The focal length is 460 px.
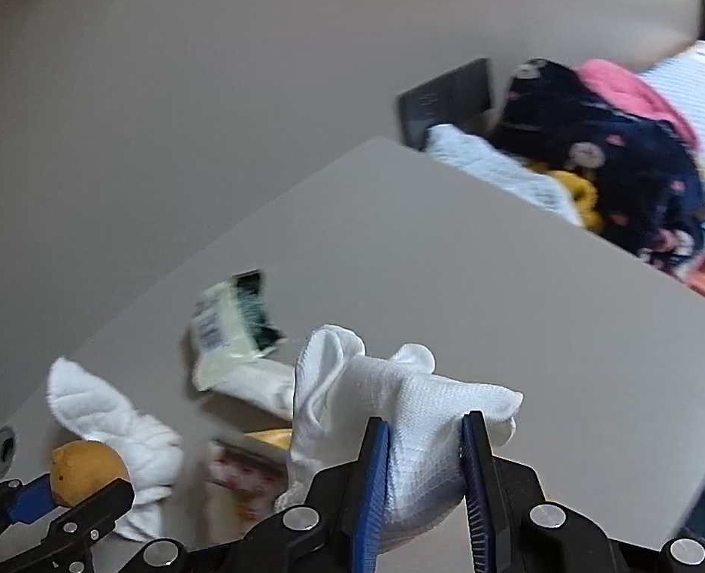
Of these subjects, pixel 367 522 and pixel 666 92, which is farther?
pixel 666 92

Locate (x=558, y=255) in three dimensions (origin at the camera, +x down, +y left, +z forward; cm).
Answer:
(-2.9, -17.9, 37.7)

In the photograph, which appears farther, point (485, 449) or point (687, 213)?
point (687, 213)

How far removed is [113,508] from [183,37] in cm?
38.7

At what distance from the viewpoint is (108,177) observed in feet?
1.30

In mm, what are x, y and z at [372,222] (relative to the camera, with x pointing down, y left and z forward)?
(-63, -19, 461)

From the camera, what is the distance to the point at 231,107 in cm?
44.3

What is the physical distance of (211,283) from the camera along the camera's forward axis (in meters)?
0.46

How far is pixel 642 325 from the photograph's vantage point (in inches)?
12.09

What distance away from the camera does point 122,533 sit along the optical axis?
0.28m

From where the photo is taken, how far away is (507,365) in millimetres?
318

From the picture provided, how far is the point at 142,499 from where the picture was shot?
0.897 ft

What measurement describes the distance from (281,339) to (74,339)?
0.861 feet

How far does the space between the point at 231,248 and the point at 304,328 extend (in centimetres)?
15.6

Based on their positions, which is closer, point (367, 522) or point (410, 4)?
point (367, 522)

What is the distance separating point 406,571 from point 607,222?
46.5 centimetres

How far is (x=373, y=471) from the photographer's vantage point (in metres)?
0.10
